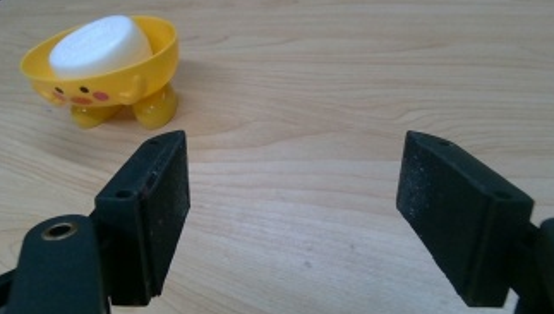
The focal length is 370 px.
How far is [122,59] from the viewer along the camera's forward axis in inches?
9.23

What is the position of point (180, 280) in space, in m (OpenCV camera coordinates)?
(-0.048, 0.061, 0.185)

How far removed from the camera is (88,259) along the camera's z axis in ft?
0.193

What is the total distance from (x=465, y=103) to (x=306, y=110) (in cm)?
9.6

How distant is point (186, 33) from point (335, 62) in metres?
0.159

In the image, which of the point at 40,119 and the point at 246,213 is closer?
the point at 246,213

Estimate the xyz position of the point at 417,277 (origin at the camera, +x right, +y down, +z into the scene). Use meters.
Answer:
(0.061, 0.052, 0.165)

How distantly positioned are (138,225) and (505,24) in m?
0.289

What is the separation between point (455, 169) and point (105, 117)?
26.6 cm

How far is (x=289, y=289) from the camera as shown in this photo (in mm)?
173

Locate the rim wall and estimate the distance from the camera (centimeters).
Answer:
(168, 45), 23.0 centimeters

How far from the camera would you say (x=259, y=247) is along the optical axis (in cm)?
18.9

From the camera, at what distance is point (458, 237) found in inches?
3.18

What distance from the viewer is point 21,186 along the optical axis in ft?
0.842

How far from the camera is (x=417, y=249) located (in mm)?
173

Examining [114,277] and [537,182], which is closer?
[114,277]

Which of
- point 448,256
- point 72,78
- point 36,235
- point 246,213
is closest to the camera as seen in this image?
point 36,235

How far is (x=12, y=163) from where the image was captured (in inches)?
10.86
